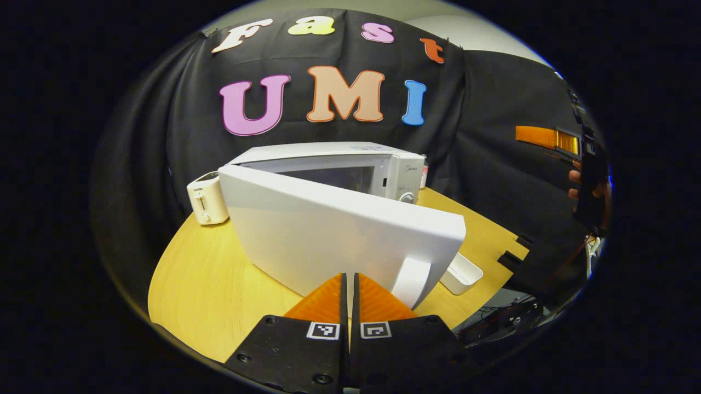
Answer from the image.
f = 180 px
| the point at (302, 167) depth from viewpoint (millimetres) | 290 |
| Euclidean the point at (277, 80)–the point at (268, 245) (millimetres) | 698 |
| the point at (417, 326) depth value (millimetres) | 61 |
